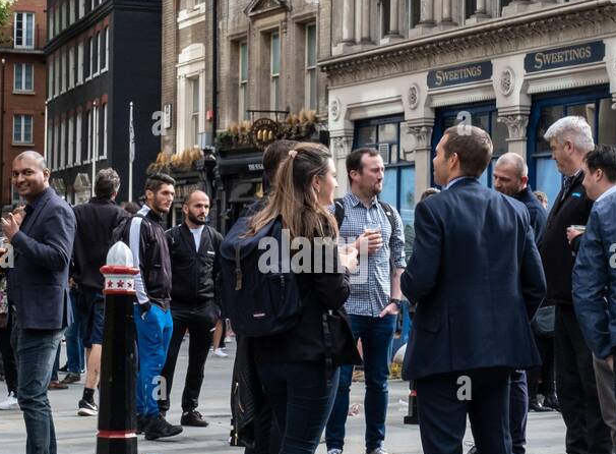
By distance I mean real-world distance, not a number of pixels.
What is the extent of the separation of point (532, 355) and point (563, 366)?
3068 mm

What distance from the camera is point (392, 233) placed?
10790 mm

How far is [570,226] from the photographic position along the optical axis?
9.66 metres

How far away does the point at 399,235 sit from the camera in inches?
427

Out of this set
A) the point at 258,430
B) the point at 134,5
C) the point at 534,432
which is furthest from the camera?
the point at 134,5

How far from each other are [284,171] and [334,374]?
960mm

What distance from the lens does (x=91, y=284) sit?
1412cm

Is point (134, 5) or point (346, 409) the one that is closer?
point (346, 409)

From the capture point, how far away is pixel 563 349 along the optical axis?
9.81 metres

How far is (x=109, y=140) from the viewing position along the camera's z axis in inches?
2114

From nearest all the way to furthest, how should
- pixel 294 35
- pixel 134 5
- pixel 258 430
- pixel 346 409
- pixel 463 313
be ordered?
pixel 463 313
pixel 258 430
pixel 346 409
pixel 294 35
pixel 134 5

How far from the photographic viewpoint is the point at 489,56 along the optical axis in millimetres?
27358

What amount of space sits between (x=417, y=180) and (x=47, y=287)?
2116 cm

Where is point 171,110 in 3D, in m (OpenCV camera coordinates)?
(-3.74, -3.18, 42.85)

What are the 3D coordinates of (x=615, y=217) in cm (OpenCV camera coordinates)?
(137, -4, 694)

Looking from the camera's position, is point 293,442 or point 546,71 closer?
point 293,442

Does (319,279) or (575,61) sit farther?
(575,61)

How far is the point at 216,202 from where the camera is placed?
38.0m

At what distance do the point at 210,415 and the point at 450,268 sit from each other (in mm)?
7505

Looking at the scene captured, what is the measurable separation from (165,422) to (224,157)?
25.2m

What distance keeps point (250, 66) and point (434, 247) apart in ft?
101

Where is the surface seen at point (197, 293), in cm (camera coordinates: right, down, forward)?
(-91, 55, 1284)

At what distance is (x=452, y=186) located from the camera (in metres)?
7.03
